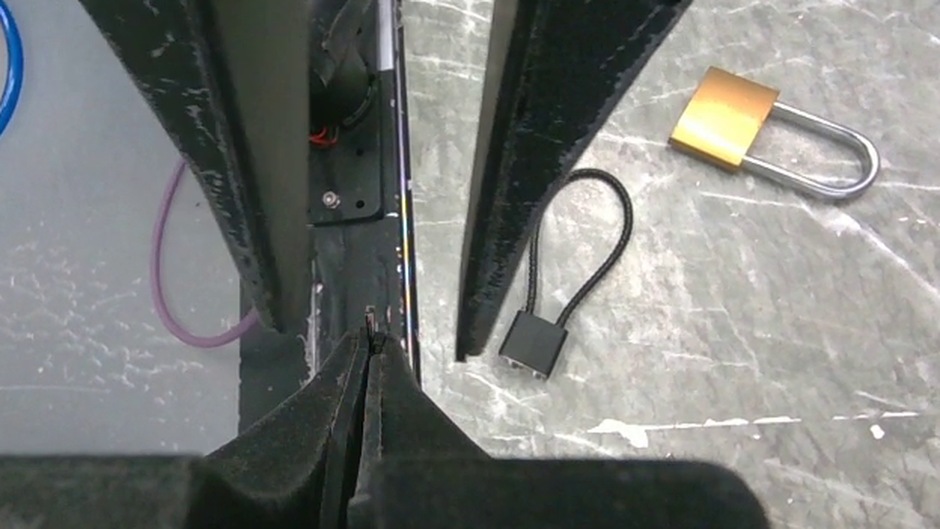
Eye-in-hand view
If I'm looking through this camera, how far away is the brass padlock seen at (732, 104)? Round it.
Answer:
0.40 m
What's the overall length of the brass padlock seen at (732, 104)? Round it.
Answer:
0.11 m
